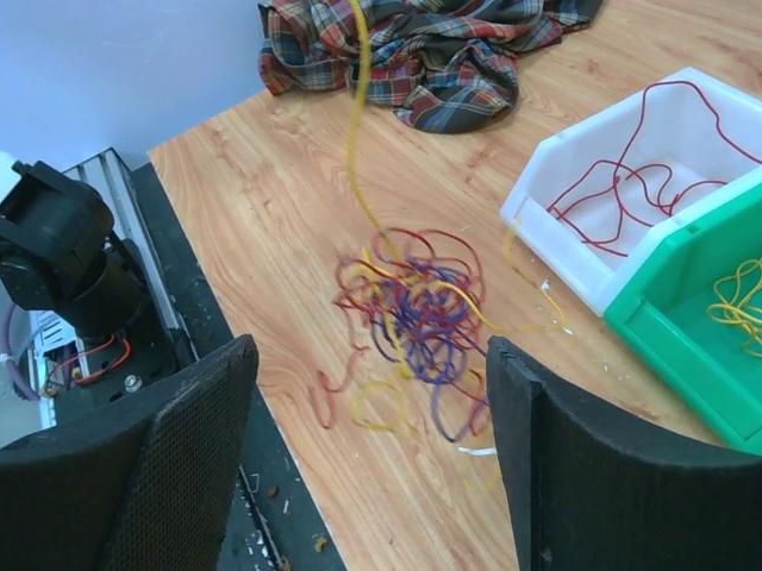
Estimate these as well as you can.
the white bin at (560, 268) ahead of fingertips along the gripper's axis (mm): 163
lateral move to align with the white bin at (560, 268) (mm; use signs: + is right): +124
